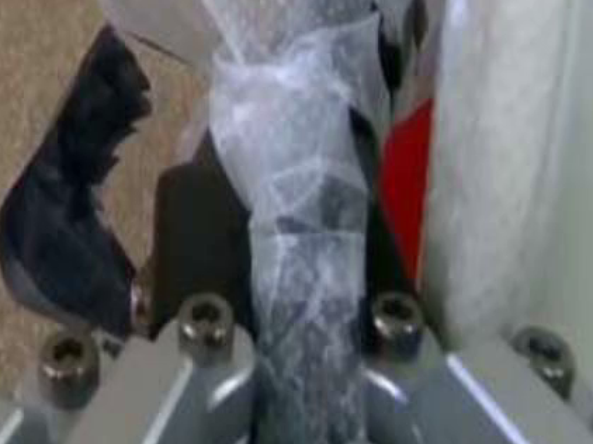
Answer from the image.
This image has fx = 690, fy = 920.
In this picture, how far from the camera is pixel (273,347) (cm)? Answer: 10.3
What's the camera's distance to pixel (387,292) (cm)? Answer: 10.8
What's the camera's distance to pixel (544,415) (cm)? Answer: 8.6
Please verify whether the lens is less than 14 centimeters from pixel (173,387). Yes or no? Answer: Yes.
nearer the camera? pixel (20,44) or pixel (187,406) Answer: pixel (187,406)
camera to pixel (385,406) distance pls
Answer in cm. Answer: 10.2
